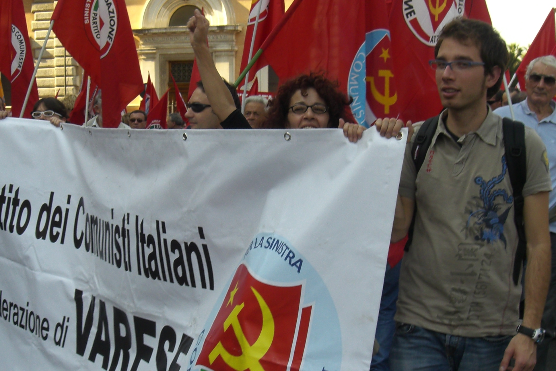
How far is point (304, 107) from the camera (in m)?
3.109
